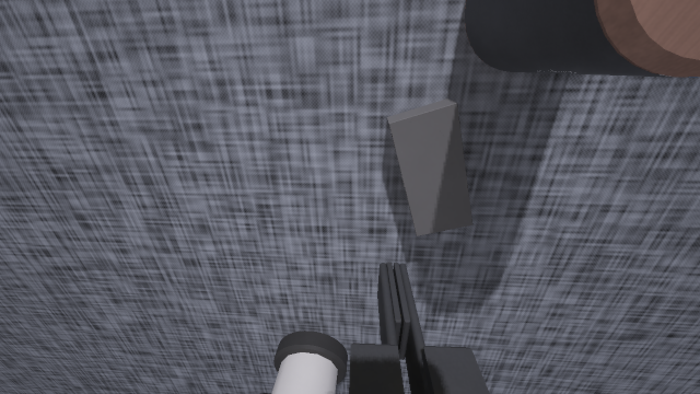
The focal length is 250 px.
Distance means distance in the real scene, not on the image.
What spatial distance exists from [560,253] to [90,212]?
0.446 metres

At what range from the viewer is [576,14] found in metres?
0.074

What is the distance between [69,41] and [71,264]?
9.56 inches

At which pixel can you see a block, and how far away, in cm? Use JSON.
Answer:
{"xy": [432, 166], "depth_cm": 17.6}

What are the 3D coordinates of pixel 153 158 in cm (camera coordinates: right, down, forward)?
(-16.8, -3.3, 21.7)

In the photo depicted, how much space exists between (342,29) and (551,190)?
0.649 feet

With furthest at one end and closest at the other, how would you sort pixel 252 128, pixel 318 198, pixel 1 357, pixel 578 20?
pixel 1 357
pixel 318 198
pixel 252 128
pixel 578 20

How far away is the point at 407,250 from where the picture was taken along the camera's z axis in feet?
0.783

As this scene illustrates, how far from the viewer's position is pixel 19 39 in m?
0.183

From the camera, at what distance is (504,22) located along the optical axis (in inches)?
4.37

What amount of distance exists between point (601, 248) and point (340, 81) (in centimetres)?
26.2

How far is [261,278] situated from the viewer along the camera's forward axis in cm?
27.1

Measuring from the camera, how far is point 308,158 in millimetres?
205

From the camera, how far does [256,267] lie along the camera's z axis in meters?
0.265

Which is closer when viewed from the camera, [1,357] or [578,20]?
[578,20]

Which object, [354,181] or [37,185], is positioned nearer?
[354,181]

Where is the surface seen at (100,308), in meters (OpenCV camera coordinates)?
(-0.313, 0.139, 0.318)

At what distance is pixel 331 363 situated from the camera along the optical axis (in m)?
0.294
